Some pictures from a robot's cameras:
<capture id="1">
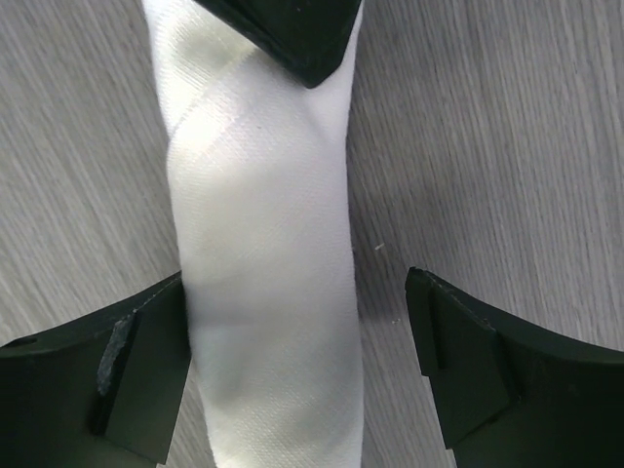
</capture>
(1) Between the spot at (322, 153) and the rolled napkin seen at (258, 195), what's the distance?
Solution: 0.02 metres
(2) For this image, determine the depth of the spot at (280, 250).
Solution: 0.11 metres
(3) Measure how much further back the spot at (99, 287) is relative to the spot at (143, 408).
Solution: 0.05 metres
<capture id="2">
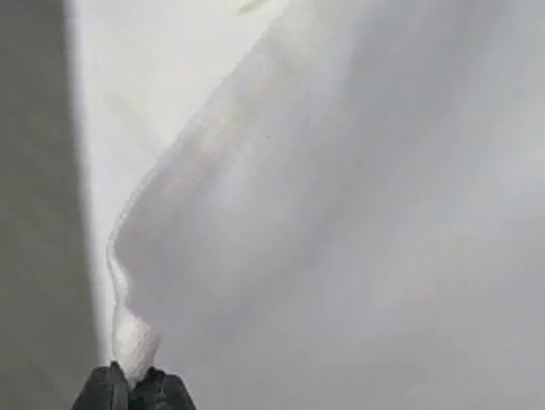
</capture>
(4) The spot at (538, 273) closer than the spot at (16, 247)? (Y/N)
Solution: Y
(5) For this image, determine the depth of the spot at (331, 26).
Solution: 0.29 metres
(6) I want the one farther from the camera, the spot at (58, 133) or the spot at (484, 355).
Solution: the spot at (58, 133)
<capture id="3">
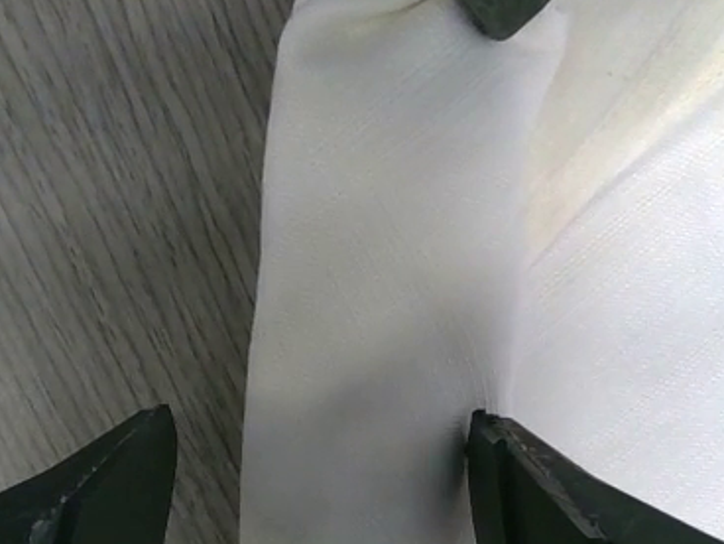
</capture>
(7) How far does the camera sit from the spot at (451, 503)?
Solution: 0.16 metres
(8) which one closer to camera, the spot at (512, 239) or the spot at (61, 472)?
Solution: the spot at (61, 472)
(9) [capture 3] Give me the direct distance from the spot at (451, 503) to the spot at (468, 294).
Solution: 0.04 metres
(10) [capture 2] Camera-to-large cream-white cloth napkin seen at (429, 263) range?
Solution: 0.26 metres
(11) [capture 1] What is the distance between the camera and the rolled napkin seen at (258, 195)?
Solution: 0.11 metres
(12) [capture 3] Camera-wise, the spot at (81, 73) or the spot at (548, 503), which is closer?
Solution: the spot at (548, 503)
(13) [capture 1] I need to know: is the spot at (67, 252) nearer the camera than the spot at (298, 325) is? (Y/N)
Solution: N
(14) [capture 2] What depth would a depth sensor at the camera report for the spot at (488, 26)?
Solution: 0.28 metres
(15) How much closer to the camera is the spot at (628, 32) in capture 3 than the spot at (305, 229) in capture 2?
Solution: 0.10 metres
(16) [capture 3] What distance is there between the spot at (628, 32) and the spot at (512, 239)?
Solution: 0.05 metres
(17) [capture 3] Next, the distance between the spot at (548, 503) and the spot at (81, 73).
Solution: 0.12 metres
